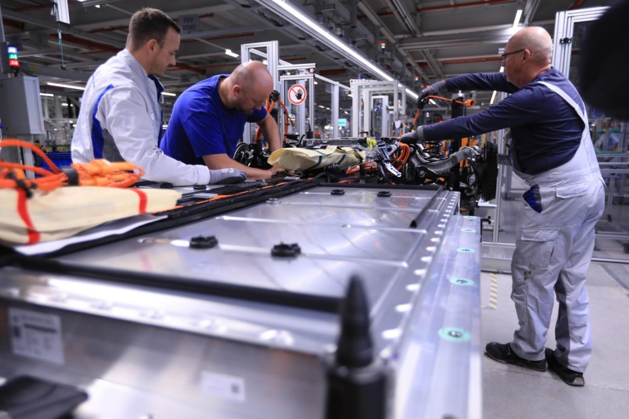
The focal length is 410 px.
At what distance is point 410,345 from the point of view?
60 centimetres

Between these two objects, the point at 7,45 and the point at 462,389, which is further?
the point at 7,45

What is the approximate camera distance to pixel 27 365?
2.22ft

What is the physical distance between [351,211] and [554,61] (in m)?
3.65

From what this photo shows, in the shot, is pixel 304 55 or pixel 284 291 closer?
pixel 284 291

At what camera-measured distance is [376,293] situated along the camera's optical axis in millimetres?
652

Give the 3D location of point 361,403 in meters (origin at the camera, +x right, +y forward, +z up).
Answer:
(0.05, 0.41, -0.19)

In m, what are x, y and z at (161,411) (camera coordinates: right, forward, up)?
(-0.22, 0.59, -0.29)

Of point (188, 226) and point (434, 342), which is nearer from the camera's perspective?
point (434, 342)

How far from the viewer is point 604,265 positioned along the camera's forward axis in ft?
15.6

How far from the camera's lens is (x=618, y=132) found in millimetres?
7793

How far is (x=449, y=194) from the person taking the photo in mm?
2102

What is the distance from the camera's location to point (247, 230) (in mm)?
1089

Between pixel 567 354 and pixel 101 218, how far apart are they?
2717mm

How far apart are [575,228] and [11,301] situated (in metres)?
2.61

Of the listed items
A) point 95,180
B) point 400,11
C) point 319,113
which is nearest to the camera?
point 95,180

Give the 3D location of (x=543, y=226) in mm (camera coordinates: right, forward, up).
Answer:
(1333, 2379, -96)

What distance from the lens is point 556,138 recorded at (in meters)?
2.31

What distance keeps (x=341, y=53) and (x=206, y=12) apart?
103 inches

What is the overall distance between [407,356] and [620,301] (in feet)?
13.4

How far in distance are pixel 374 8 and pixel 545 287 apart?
25.4 feet

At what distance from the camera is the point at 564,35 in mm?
3957

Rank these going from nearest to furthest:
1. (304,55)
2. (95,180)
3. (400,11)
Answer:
(95,180) < (400,11) < (304,55)
